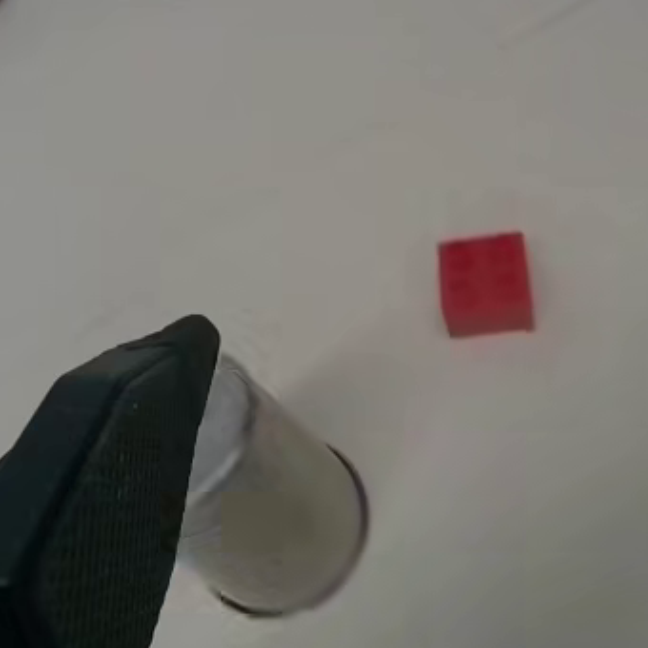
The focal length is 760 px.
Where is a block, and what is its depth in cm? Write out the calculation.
Location: (483, 269)
Edges: (480, 237), (489, 332)
Size in pixels = √((489 - 480)² + (332 - 237)²) = 95 px
Physical size ≈ 3.3 cm
Distance = focal length · physical size / size in pixels = 760 · 3.3 / 95 = 26.4 cm
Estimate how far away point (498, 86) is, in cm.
33.8
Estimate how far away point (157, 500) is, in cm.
7.9
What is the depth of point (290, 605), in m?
0.232
